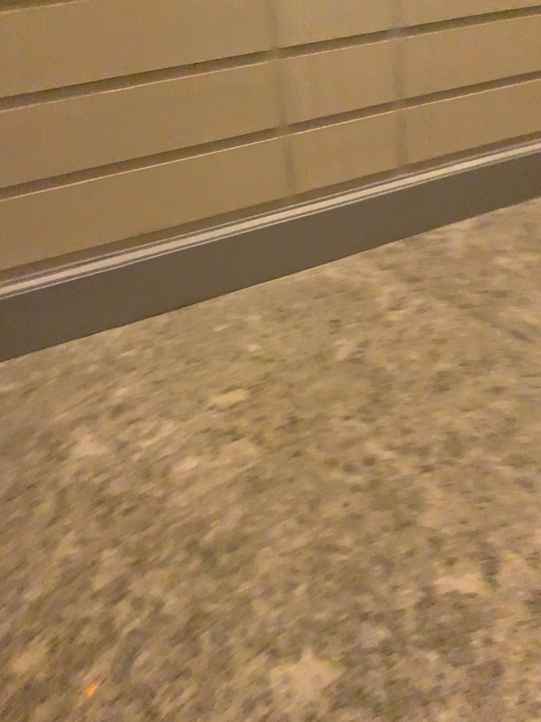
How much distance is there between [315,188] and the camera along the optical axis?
2.81 metres

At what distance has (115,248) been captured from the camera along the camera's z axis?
2.54 metres

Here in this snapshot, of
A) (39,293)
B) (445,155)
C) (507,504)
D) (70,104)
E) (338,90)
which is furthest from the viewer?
(445,155)

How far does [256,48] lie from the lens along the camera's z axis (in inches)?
96.4

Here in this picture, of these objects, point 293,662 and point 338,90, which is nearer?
point 293,662

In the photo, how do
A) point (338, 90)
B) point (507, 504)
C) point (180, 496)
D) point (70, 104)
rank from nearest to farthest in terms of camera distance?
point (507, 504) < point (180, 496) < point (70, 104) < point (338, 90)

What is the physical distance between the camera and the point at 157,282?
2.62 m

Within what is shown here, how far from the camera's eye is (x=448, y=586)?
121 centimetres

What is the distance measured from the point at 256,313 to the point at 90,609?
4.73ft

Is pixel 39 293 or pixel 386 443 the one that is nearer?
pixel 386 443

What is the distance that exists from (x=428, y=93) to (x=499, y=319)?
1304 mm

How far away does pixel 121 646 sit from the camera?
120cm

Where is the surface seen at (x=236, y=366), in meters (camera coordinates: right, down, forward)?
(-0.12, 0.05, 2.12)

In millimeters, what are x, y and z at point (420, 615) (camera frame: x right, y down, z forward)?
(293, 508, 1164)

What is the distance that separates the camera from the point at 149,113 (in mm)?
2375

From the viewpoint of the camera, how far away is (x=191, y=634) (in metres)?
1.19

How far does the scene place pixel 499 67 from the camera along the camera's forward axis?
2.93m

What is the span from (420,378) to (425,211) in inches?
56.1

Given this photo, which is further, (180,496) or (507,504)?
(180,496)

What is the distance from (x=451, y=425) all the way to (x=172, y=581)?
85 cm

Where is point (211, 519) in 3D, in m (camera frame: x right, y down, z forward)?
(-0.14, 0.41, 1.48)

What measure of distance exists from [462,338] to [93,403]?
128cm

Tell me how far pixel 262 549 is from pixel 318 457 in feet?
1.13
